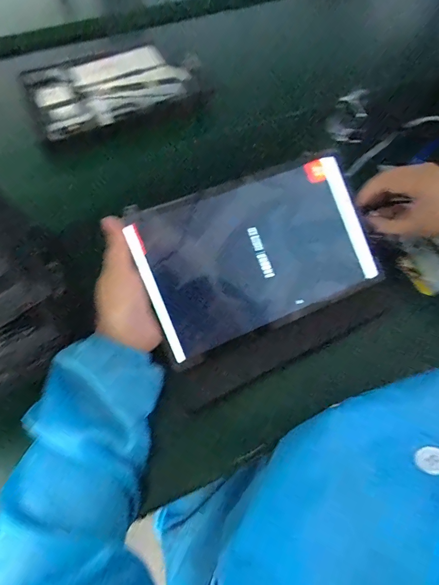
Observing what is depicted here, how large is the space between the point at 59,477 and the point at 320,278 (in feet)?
0.924

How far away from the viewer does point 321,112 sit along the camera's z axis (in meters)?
0.526

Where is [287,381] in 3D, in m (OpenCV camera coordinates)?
(0.070, 0.092, 0.356)

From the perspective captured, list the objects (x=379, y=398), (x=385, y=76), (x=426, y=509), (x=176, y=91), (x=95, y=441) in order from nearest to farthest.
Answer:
(x=426, y=509) < (x=95, y=441) < (x=379, y=398) < (x=385, y=76) < (x=176, y=91)

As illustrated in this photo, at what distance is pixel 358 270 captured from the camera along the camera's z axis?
36.3cm

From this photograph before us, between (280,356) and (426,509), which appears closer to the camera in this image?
(426,509)

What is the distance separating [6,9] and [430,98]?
4.207ft

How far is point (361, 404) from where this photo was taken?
28.4 centimetres

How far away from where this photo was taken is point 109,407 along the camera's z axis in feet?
0.856

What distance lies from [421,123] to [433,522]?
1.619 ft

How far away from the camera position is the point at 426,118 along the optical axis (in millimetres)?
467

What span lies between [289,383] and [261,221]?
6.62 inches

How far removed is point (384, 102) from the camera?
0.435 meters

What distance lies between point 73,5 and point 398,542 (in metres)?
1.471

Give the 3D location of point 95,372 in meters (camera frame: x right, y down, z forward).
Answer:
(-0.095, 0.062, 0.266)

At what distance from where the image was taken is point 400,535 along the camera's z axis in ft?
0.617

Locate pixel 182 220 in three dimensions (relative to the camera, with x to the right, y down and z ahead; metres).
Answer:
(-0.036, -0.069, 0.334)

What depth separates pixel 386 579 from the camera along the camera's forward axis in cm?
17.1

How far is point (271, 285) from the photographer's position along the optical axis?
34.4cm

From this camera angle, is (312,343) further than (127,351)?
Yes

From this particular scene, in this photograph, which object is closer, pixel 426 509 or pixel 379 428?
pixel 426 509

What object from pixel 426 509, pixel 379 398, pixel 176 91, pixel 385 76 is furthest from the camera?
pixel 176 91

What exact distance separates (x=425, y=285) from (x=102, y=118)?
1.508 ft
